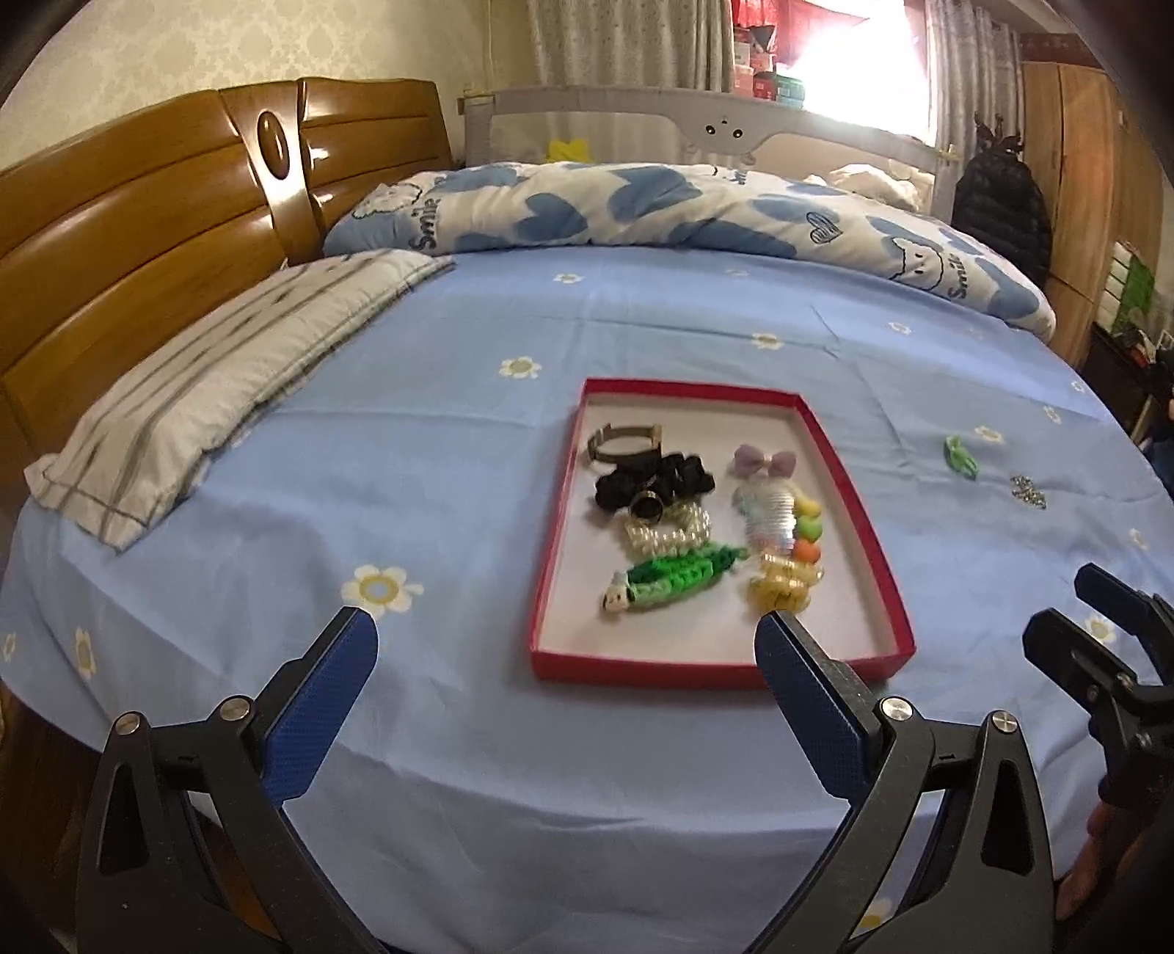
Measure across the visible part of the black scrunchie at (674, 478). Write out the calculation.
Actual span ~ 8.0 cm
Edges: (596, 487), (711, 474)
Span in the image = sqrt((711 - 596)**2 + (487 - 474)**2) = 116 px
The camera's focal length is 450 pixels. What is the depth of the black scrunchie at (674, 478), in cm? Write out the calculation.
Distance = focal length * actual span / span in the image = 450 * 8.0 / 116 = 31.0 cm
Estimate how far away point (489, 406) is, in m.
0.428
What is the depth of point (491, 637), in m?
0.238
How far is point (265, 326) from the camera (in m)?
0.499
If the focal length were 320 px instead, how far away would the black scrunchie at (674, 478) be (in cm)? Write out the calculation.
Distance = focal length * actual span / span in the image = 320 * 8.0 / 116 = 22.1 cm
